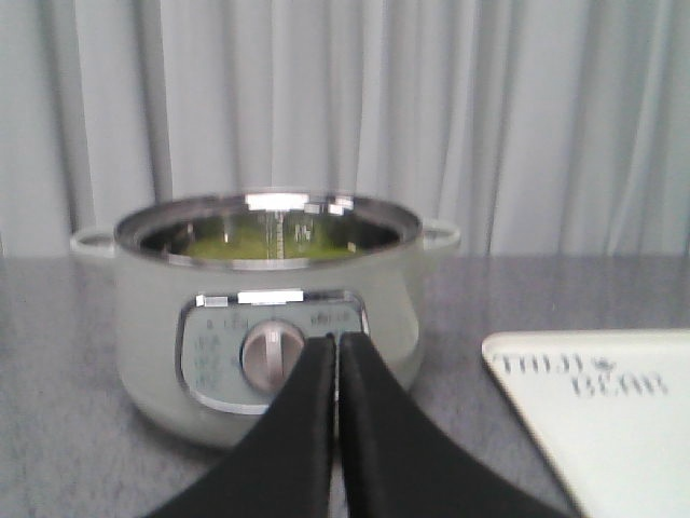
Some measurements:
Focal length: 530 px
Query: Tell me if point 390,228 is nearer to the camera than 30 centimeters. Write 1 for yes and 0 for no.
Result: 0
Query: Guess how far point 257,96 is from the lens.
Result: Along the camera's viewing axis, point 257,96 is 75.3 centimeters out.
Query: Which of point 593,244 and point 289,325 is the camera farther from?
Result: From the camera's viewpoint, the farther of point 593,244 and point 289,325 is point 593,244.
Query: Between point 100,289 and point 195,331, which is at greater depth?
Result: Of point 100,289 and point 195,331, the one farther from the camera is point 100,289.
Query: Quick one: depth of point 637,412?
Result: Point 637,412 lies at roughly 39.9 centimeters from the camera.
Query: How far is point 195,331 from point 390,228?
Result: Measured point to point, point 195,331 and point 390,228 are 20.0 centimeters apart.
